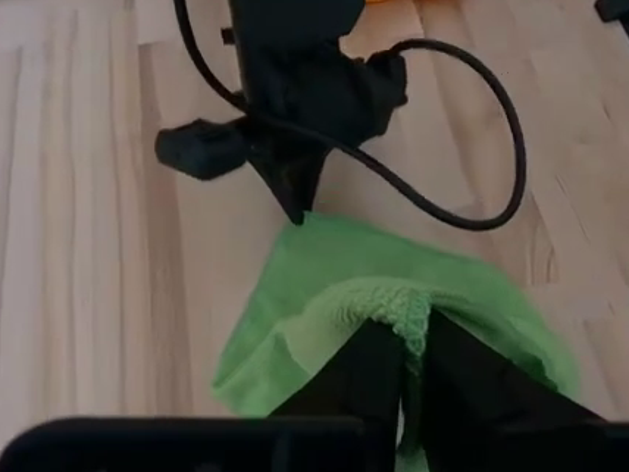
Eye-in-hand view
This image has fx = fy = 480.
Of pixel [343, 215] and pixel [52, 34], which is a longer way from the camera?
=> Pixel [52, 34].
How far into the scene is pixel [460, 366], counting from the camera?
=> Approximately 71mm.
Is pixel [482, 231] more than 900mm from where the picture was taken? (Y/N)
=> N.
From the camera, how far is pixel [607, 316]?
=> Approximately 340mm.
